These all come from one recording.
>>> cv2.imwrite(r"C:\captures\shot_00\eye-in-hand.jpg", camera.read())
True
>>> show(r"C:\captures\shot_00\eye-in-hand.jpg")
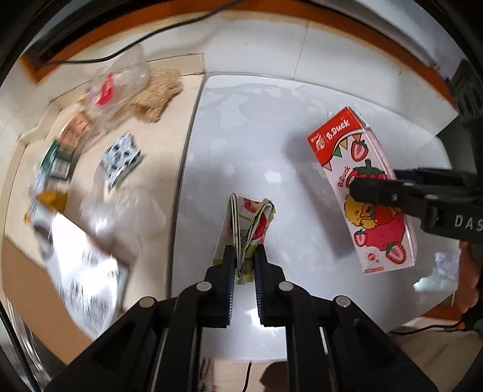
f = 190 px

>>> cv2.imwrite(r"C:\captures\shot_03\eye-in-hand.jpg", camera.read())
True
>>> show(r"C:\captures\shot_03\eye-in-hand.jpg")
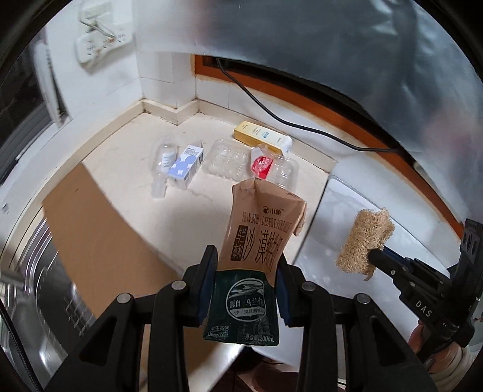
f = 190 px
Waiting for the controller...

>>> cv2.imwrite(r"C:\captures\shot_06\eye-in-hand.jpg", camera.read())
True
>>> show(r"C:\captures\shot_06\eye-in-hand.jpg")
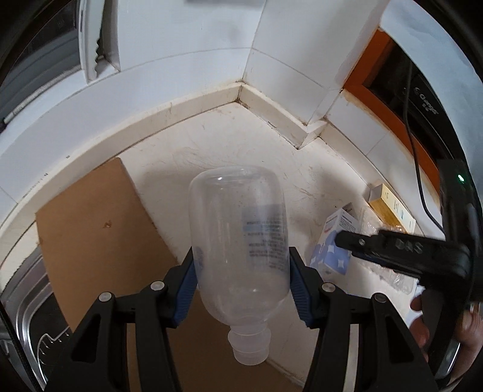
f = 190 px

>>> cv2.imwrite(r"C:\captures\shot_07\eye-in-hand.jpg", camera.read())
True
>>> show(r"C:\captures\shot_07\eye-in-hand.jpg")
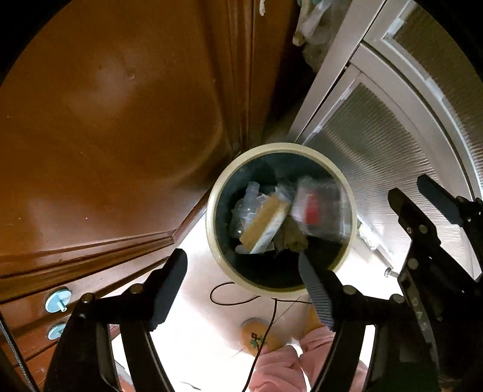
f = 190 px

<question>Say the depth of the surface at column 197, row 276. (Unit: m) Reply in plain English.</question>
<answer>Maybe 0.477 meters.</answer>
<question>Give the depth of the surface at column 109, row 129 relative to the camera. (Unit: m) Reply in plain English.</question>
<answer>I'd say 0.086 meters.</answer>
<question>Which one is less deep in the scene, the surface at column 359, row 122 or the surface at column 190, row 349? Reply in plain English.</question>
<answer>The surface at column 359, row 122 is closer.</answer>
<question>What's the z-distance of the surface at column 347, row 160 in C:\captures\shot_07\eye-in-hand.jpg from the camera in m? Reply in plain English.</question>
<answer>Roughly 0.231 meters.</answer>
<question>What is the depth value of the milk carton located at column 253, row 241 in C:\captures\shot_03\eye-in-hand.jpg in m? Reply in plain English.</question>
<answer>Approximately 0.108 meters.</answer>
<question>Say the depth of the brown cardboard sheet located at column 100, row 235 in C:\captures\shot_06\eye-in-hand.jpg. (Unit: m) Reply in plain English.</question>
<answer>Roughly 0.159 meters.</answer>
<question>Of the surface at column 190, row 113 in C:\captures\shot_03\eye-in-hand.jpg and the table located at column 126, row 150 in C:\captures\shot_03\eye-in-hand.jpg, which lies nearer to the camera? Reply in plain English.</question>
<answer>It looks like the table located at column 126, row 150 in C:\captures\shot_03\eye-in-hand.jpg is nearer.</answer>
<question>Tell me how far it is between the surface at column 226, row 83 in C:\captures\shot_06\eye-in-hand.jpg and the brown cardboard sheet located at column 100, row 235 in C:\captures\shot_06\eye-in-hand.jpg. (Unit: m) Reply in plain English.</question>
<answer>approx 0.306 meters</answer>
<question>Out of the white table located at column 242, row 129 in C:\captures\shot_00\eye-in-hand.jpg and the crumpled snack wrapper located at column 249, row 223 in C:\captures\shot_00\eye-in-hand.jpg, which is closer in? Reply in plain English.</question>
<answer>The crumpled snack wrapper is nearer.</answer>
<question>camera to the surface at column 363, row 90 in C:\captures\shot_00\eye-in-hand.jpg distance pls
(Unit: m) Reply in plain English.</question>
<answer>Close to 0.239 meters.</answer>
